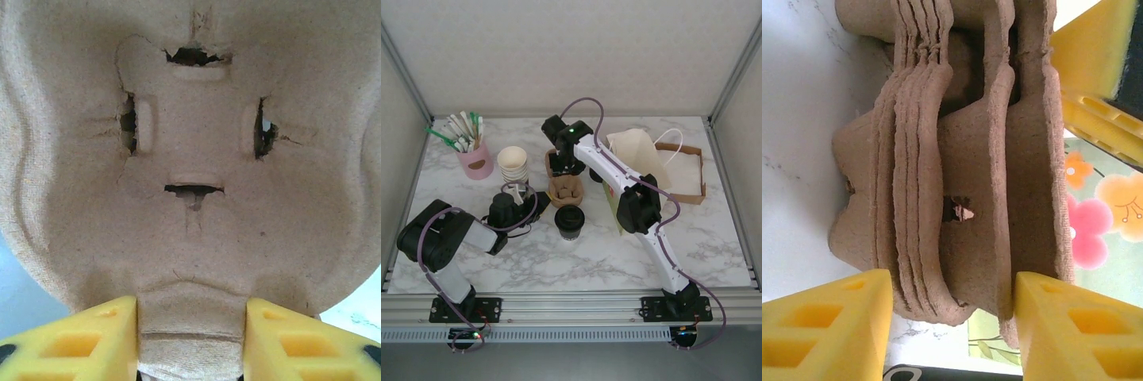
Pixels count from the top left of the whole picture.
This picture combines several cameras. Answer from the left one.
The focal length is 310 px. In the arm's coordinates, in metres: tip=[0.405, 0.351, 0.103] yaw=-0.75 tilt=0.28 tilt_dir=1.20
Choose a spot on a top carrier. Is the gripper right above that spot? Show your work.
Top carrier: at (197, 143)
Going straight down, the gripper lands at: (190, 313)
Gap right in the picture ≈ -0.001 m
Gap up in the picture ≈ 0.050 m
Picture right, in the arm's axes = (cos(yaw), sin(yaw)) = (cos(-0.75), sin(-0.75)) = (0.732, -0.682)
Picture up, in the arm's axes = (-sin(yaw), cos(yaw)) = (0.682, 0.732)
Move = gap right · picture right + gap up · picture up = -0.001 · (0.732, -0.682) + 0.050 · (0.682, 0.732) = (0.033, 0.037) m
New position = tip + move = (0.405, 0.351) + (0.033, 0.037) = (0.438, 0.388) m
Distance to move = √(0.033² + 0.037²) = 0.050 m
Lined up (within 0.02 m)? 0.050 ≥ 0.02, so no
